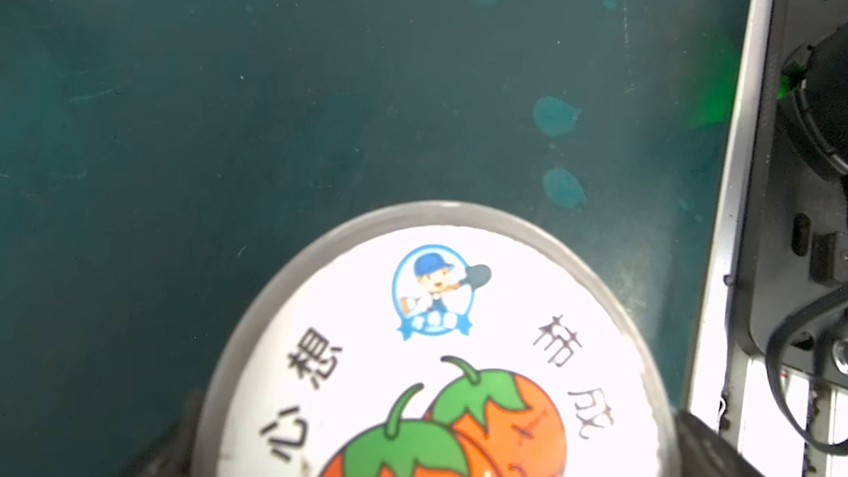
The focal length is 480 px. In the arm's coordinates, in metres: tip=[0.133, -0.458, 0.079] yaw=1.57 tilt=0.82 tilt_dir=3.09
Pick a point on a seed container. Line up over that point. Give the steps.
Seed container: at (433, 420)
Spot straight below the gripper: (443, 437)
Gap right in the picture ≈ -0.002 m
Gap up in the picture ≈ 0.004 m
Picture right, in the arm's axes = (cos(yaw), sin(yaw)) = (cos(1.57), sin(1.57)) = (0.001, 1.000)
Picture up, in the arm's axes = (-sin(yaw), cos(yaw)) = (-1.000, 0.001)
Move = gap right · picture right + gap up · picture up = -0.002 · (0.001, 1.000) + 0.004 · (-1.000, 0.001) = (-0.004, -0.002) m
Goal = tip + move = (0.133, -0.458) + (-0.004, -0.002) = (0.129, -0.460) m
Distance to move = √((-0.004)² + (-0.002)²) = 0.004 m
Already lined up (within 0.02 m)? 0.004 < 0.02, so yes
